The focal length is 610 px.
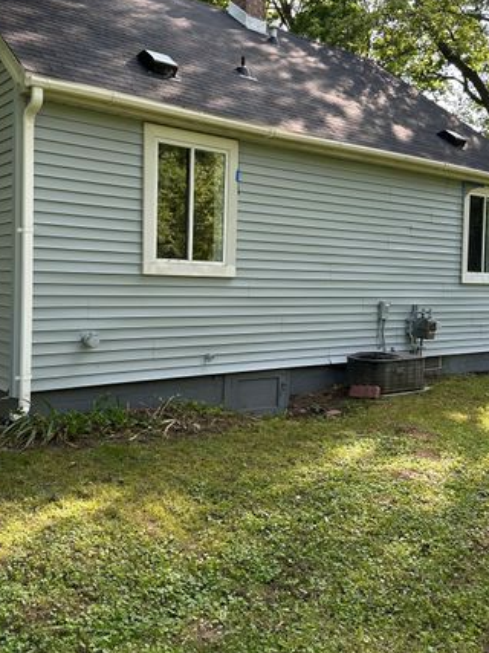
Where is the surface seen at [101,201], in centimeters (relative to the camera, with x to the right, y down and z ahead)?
(-134, -118, 569)

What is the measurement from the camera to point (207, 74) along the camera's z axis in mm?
7075

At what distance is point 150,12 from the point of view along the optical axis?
8.07 meters

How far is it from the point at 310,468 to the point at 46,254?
2906 millimetres

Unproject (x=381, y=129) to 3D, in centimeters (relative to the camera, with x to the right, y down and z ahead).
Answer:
(197, -284, 867)

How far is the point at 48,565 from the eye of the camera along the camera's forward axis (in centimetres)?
321

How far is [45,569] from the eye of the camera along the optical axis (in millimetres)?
3163

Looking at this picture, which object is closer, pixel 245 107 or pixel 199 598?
pixel 199 598

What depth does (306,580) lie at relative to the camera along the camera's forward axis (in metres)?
3.22

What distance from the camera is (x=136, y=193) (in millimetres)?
5905

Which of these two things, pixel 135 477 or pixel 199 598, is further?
pixel 135 477

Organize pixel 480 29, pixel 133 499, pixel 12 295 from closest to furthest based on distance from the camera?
pixel 133 499 < pixel 12 295 < pixel 480 29

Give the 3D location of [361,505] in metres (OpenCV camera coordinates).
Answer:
(0.79, 1.20, 4.23)

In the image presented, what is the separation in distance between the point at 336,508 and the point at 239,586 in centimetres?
122

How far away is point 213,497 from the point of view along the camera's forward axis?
4244 mm

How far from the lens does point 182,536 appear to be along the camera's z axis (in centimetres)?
365

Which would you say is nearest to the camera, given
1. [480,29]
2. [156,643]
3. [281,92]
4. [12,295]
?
[156,643]

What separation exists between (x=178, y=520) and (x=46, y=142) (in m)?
3.41

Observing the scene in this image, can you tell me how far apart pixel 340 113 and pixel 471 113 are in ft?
48.4

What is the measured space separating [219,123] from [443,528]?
14.0ft

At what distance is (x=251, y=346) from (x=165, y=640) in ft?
15.0

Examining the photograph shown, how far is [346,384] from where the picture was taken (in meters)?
8.17

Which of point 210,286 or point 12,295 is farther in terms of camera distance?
point 210,286
